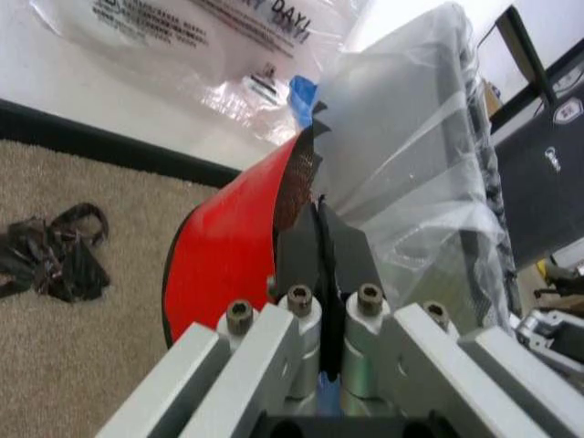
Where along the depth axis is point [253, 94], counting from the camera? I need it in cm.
39.9 cm
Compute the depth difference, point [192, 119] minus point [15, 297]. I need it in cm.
14.2 cm
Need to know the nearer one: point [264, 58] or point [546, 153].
point [264, 58]
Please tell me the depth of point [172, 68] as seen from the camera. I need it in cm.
34.3 cm
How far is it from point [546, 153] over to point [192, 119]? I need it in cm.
71.0 cm
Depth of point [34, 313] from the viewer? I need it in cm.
35.3 cm
